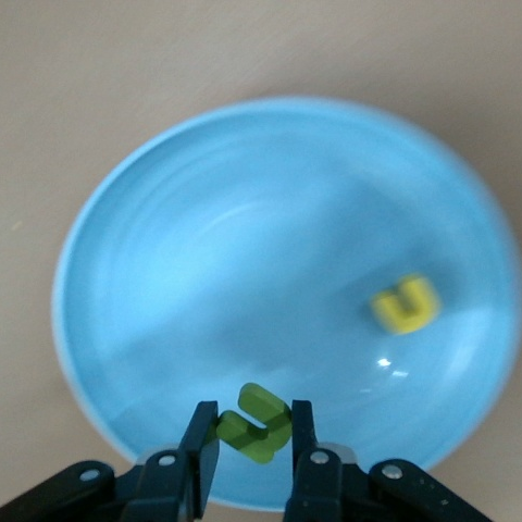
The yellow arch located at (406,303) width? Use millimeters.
28 mm
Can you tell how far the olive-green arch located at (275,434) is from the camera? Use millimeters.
149 mm
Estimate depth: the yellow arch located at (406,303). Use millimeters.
194 mm
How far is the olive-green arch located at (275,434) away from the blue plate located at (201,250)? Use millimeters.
86 mm
